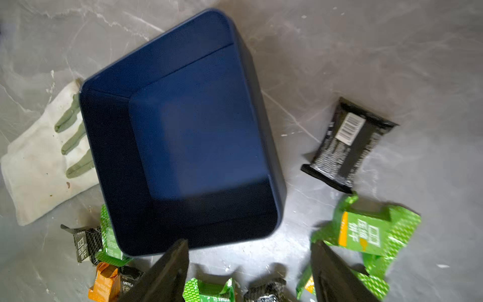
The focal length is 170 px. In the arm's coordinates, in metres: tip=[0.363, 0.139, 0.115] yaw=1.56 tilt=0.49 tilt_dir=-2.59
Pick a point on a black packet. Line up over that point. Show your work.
Black packet: at (356, 130)
Where the gripper would land: (269, 194)
Offset right in the image ~ 0.081 m
Offset up in the image ~ 0.067 m
Image right, in the arm's axes = (cos(yaw), sin(yaw)) = (cos(1.56), sin(1.56)) = (0.011, 1.000)
Image up, in the arm's axes = (-sin(yaw), cos(yaw)) = (-1.000, 0.011)
Move = offset right * image right + offset up * image up = 0.081 * (0.011, 1.000) + 0.067 * (-1.000, 0.011) = (-0.066, 0.082) m
Goal = tip + move = (0.363, 0.139) + (-0.066, 0.082) = (0.297, 0.221) m
Length of the move = sqrt((-0.066)**2 + 0.082**2) = 0.105 m
Lined up before moving (within 0.02 m)? 0.105 >= 0.02, so no
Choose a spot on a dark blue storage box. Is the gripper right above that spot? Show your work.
Dark blue storage box: at (175, 114)
Where the gripper would land: (269, 194)
Offset right in the image ~ -0.124 m
Offset up in the image ~ 0.088 m
Image right, in the arm's axes = (cos(yaw), sin(yaw)) = (cos(1.56), sin(1.56)) = (0.011, 1.000)
Image up, in the arm's axes = (-sin(yaw), cos(yaw)) = (-1.000, 0.011)
Move = offset right * image right + offset up * image up = -0.124 * (0.011, 1.000) + 0.088 * (-1.000, 0.011) = (-0.089, -0.123) m
Goal = tip + move = (0.363, 0.139) + (-0.089, -0.123) = (0.274, 0.016) m
Length of the move = sqrt((-0.089)**2 + (-0.123)**2) = 0.152 m
Lined up (within 0.02 m)? 0.152 >= 0.02, so no
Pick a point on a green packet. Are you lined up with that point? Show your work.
Green packet: at (200, 292)
Where the gripper would land: (269, 194)
Offset right in the image ~ -0.084 m
Offset up in the image ~ -0.121 m
Image right, in the arm's axes = (cos(yaw), sin(yaw)) = (cos(1.56), sin(1.56)) = (0.011, 1.000)
Image up, in the arm's axes = (-sin(yaw), cos(yaw)) = (-1.000, 0.011)
Move = offset right * image right + offset up * image up = -0.084 * (0.011, 1.000) + (-0.121) * (-1.000, 0.011) = (0.120, -0.085) m
Goal = tip + move = (0.363, 0.139) + (0.120, -0.085) = (0.483, 0.054) m
Length of the move = sqrt(0.120**2 + (-0.085)**2) = 0.147 m
Lined up (within 0.02 m)? 0.147 >= 0.02, so no
